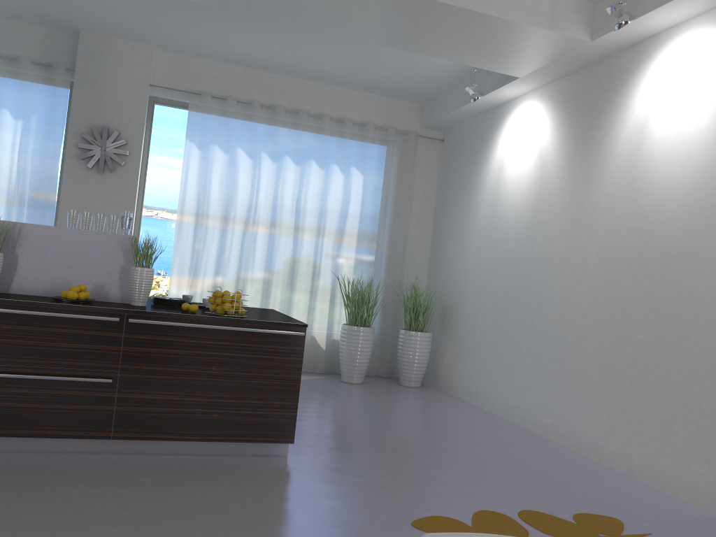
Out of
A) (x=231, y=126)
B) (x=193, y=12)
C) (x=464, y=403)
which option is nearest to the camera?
(x=193, y=12)

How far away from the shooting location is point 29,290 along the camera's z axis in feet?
12.7

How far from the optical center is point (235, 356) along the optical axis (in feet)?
12.5

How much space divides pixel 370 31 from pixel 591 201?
7.47 feet

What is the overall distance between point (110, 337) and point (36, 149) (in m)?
3.93

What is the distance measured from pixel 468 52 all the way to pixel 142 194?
394 centimetres

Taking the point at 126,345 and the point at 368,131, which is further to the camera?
the point at 368,131

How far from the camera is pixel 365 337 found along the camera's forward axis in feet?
22.9

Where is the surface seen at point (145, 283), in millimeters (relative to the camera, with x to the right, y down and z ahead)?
(-1351, 95, 3933)

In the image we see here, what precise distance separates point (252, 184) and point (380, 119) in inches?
72.6

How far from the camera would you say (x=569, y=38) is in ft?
15.7

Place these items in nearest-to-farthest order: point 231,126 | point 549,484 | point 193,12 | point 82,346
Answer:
point 82,346 < point 549,484 < point 193,12 < point 231,126

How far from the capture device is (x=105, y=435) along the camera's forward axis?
359cm

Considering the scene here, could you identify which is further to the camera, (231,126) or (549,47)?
(231,126)

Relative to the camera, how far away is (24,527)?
257 centimetres

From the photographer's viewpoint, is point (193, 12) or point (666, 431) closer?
point (666, 431)

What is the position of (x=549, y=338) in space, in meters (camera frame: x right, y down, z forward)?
(1.67, 0.61, 5.39)

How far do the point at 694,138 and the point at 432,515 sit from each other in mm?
2982

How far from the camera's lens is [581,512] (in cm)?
349

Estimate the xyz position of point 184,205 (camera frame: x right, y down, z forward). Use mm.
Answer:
(-1962, -709, 7029)

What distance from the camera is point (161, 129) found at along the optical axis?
7.11m

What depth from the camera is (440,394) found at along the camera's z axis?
22.7 feet

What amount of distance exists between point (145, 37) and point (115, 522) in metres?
5.42
